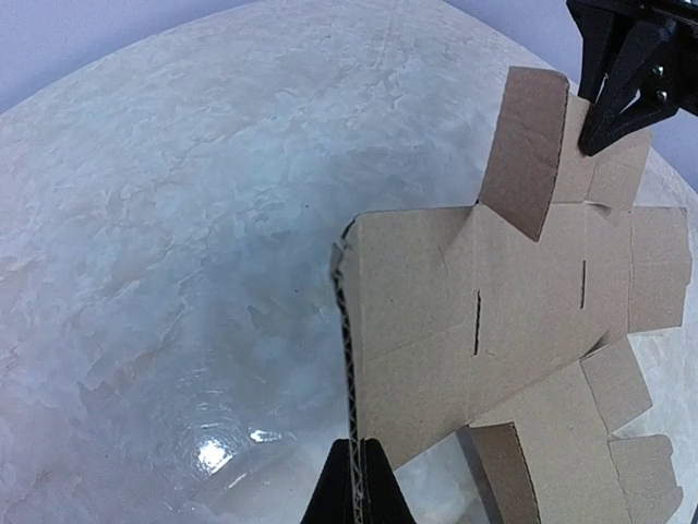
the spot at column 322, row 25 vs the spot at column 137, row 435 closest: the spot at column 137, row 435
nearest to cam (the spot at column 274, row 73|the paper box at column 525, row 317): the paper box at column 525, row 317
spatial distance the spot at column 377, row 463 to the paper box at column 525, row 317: 5.0 in
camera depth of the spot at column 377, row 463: 3.1 in
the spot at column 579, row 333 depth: 8.2 in
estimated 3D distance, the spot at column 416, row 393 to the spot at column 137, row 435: 5.6 in
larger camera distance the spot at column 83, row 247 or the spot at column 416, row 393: the spot at column 83, row 247
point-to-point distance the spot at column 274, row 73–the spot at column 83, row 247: 9.0 in
